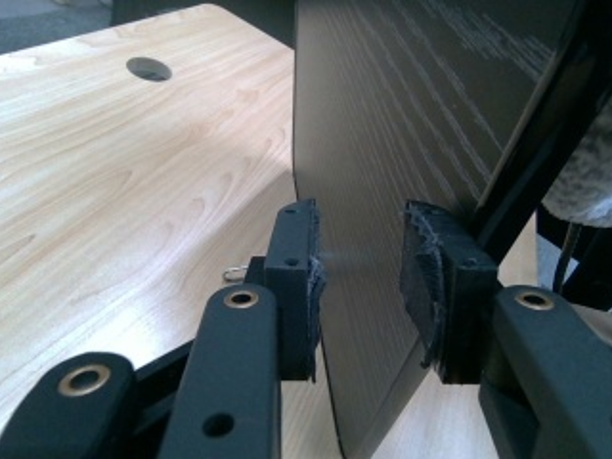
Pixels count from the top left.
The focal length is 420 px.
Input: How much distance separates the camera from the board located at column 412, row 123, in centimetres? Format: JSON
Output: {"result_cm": 12.7}
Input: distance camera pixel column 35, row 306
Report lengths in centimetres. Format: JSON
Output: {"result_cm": 26.5}
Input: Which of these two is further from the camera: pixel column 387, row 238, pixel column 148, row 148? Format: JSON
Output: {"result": "pixel column 148, row 148"}
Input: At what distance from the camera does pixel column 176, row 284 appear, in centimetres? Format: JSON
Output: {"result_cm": 31.1}
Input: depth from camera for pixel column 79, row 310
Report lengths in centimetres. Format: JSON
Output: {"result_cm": 27.2}
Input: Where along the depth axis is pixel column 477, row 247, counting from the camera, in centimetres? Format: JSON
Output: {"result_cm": 8.1}
